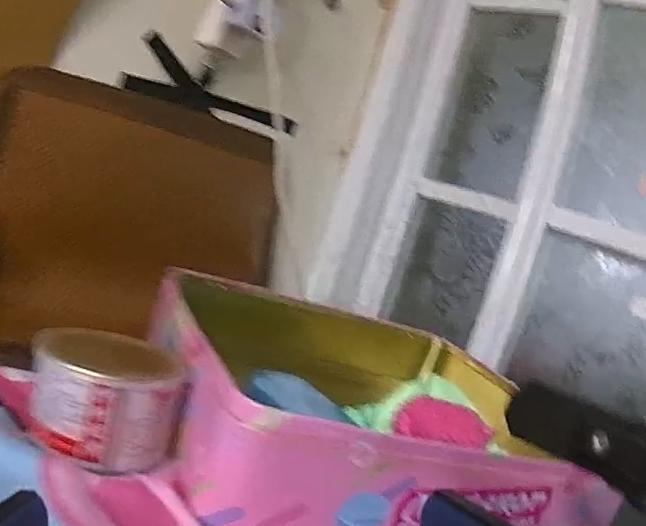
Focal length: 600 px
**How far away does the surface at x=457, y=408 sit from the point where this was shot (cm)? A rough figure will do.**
34 cm.

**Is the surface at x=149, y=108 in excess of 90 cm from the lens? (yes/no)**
No.

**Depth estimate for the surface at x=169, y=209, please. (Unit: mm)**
586 mm.

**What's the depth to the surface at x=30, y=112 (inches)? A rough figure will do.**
18 in.

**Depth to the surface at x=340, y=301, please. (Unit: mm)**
783 mm.

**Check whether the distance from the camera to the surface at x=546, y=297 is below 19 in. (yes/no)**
No.

